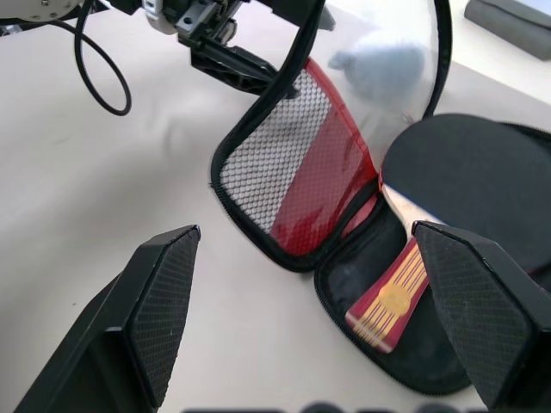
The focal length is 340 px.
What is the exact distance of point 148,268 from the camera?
0.07 meters

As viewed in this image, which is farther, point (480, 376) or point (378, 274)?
point (378, 274)

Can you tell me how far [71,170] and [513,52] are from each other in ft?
1.88

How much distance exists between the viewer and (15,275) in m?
0.24

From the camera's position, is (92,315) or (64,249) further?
(64,249)

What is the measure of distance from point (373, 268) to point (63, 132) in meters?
0.31

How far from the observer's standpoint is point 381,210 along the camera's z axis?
0.27 meters

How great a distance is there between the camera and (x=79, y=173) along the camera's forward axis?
0.30 meters

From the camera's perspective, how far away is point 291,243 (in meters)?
0.24

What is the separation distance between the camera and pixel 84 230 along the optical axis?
10.39 inches

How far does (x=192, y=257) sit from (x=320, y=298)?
0.15 m

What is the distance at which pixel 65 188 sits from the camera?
0.952ft

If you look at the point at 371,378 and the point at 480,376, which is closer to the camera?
the point at 480,376

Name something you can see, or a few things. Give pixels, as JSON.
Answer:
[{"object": "small pale ball", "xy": [379, 64]}, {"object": "red mesh pocket", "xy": [284, 164]}]

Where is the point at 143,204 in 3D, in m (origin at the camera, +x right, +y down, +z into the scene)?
(-0.105, -0.002, 0.280)

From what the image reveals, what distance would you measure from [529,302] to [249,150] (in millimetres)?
159

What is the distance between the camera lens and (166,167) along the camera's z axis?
1.002 ft

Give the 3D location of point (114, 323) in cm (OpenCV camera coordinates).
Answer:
(-2.8, 2.1, 6.0)
